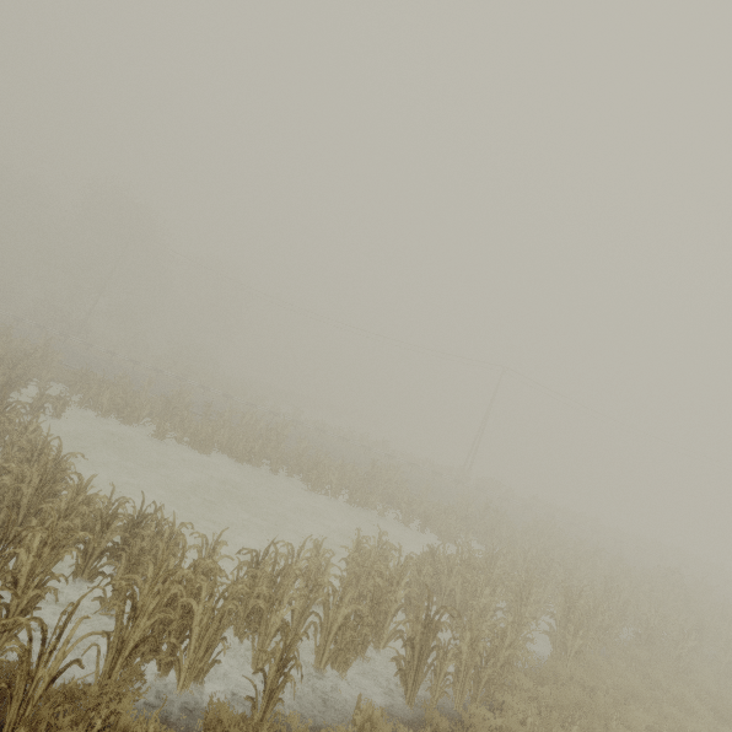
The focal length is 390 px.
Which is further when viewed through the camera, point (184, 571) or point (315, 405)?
point (315, 405)

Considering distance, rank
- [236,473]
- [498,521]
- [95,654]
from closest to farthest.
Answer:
[95,654] < [236,473] < [498,521]

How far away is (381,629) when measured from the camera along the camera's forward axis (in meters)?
8.59

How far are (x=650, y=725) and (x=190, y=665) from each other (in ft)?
33.9

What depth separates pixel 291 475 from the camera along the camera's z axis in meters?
19.3

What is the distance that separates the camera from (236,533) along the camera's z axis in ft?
41.4

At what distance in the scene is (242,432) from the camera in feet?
66.8

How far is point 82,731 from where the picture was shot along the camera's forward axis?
4.54m

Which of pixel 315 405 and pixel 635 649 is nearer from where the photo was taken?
pixel 635 649

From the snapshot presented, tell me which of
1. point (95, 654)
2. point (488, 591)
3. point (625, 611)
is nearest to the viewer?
point (95, 654)

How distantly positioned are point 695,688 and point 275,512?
45.8ft

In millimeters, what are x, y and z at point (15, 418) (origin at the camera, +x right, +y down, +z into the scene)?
(-9214, 1385, 10336)

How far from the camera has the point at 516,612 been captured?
9.55 metres

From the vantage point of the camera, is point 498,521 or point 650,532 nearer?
point 498,521

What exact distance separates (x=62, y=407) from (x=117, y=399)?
2560mm

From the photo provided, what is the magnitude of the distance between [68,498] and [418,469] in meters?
28.6

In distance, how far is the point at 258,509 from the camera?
1530 centimetres

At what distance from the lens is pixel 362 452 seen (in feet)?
111

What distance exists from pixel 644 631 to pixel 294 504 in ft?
43.8

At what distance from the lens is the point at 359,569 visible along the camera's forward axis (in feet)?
32.3
